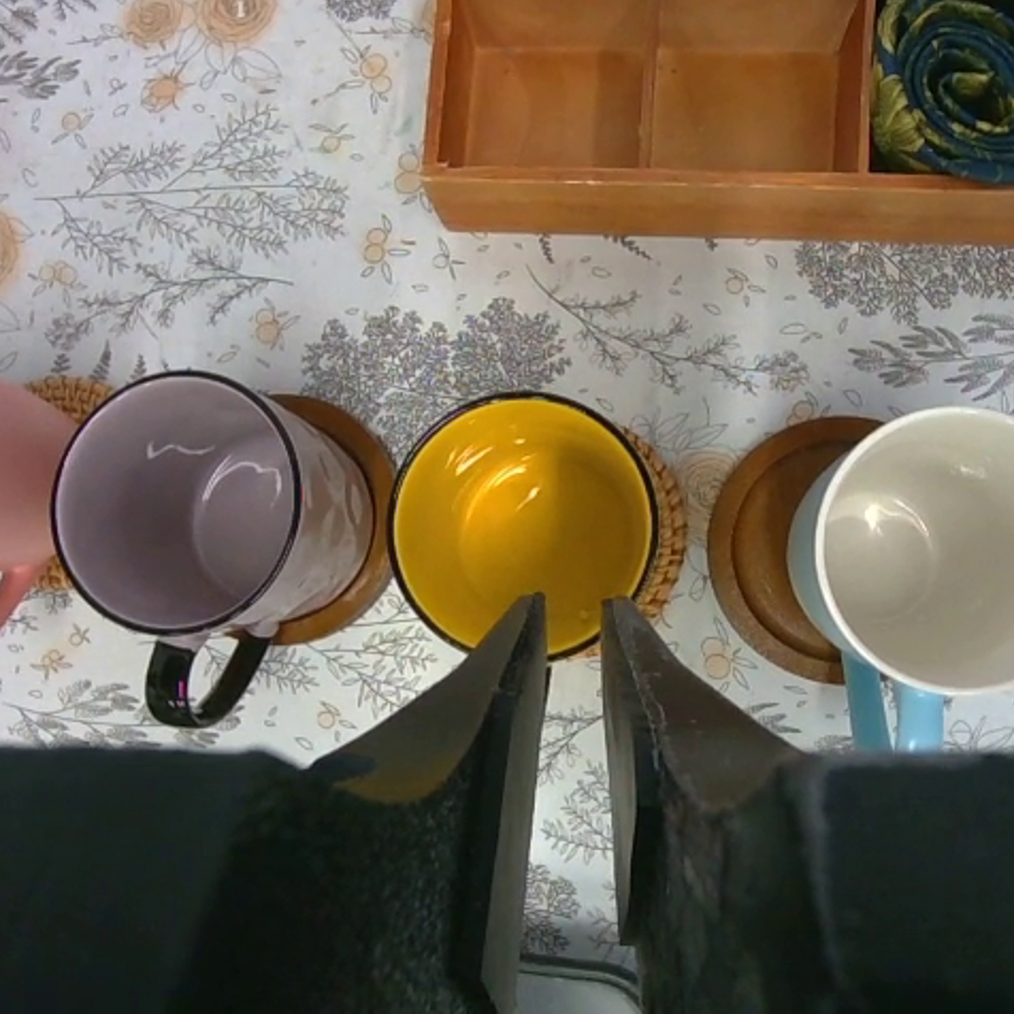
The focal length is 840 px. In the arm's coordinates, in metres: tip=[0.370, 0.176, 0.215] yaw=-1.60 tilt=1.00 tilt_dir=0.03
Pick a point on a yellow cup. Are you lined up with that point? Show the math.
Yellow cup: pixel (522, 497)
Going straight down, the gripper lands at: (625, 614)
Error right in the picture ≈ -0.041 m
Error up in the picture ≈ 0.049 m
Picture right, in the arm's axes = (cos(yaw), sin(yaw)) = (cos(-1.60), sin(-1.60)) = (-0.029, -1.000)
Picture up, in the arm's axes = (-sin(yaw), cos(yaw)) = (1.000, -0.029)
Move = error right × picture right + error up × picture up = -0.041 × (-0.029, -1.000) + 0.049 × (1.000, -0.029) = (0.050, 0.040) m
Target = tip + move = (0.370, 0.176) + (0.050, 0.040) = (0.420, 0.216) m
Distance to move = √(0.050² + 0.040²) = 0.064 m
Lined up (within 0.02 m)? 0.064 ≥ 0.02, so no
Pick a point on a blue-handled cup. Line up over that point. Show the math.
Blue-handled cup: pixel (944, 550)
Going straight down, the gripper lands at: (625, 614)
Error right in the picture ≈ 0.129 m
Error up in the picture ≈ 0.025 m
Picture right, in the arm's axes = (cos(yaw), sin(yaw)) = (cos(-1.60), sin(-1.60)) = (-0.029, -1.000)
Picture up, in the arm's axes = (-sin(yaw), cos(yaw)) = (1.000, -0.029)
Move = error right × picture right + error up × picture up = 0.129 × (-0.029, -1.000) + 0.025 × (1.000, -0.029) = (0.021, -0.130) m
Target = tip + move = (0.370, 0.176) + (0.021, -0.130) = (0.391, 0.046) m
Distance to move = √(0.021² + (-0.130)²) = 0.132 m
Lined up before the move (within 0.02 m)? 0.132 ≥ 0.02, so no
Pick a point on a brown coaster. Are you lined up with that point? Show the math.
Brown coaster: pixel (761, 493)
Going straight down, the gripper lands at: (625, 614)
Error right in the picture ≈ 0.057 m
Error up in the picture ≈ 0.050 m
Picture right, in the arm's axes = (cos(yaw), sin(yaw)) = (cos(-1.60), sin(-1.60)) = (-0.029, -1.000)
Picture up, in the arm's axes = (-sin(yaw), cos(yaw)) = (1.000, -0.029)
Move = error right × picture right + error up × picture up = 0.057 × (-0.029, -1.000) + 0.050 × (1.000, -0.029) = (0.048, -0.058) m
Target = tip + move = (0.370, 0.176) + (0.048, -0.058) = (0.418, 0.118) m
Distance to move = √(0.048² + (-0.058)²) = 0.075 m
Lined up (within 0.02 m)? 0.075 ≥ 0.02, so no
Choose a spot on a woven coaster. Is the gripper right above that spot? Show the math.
Woven coaster: pixel (73, 397)
Going straight down, the gripper lands at: (625, 614)
Error right in the picture ≈ -0.250 m
Error up in the picture ≈ 0.098 m
Picture right, in the arm's axes = (cos(yaw), sin(yaw)) = (cos(-1.60), sin(-1.60)) = (-0.029, -1.000)
Picture up, in the arm's axes = (-sin(yaw), cos(yaw)) = (1.000, -0.029)
Move = error right × picture right + error up × picture up = -0.250 × (-0.029, -1.000) + 0.098 × (1.000, -0.029) = (0.105, 0.247) m
Target = tip + move = (0.370, 0.176) + (0.105, 0.247) = (0.475, 0.423) m
Distance to move = √(0.105² + 0.247²) = 0.268 m
Lined up (within 0.02 m)? 0.268 ≥ 0.02, so no
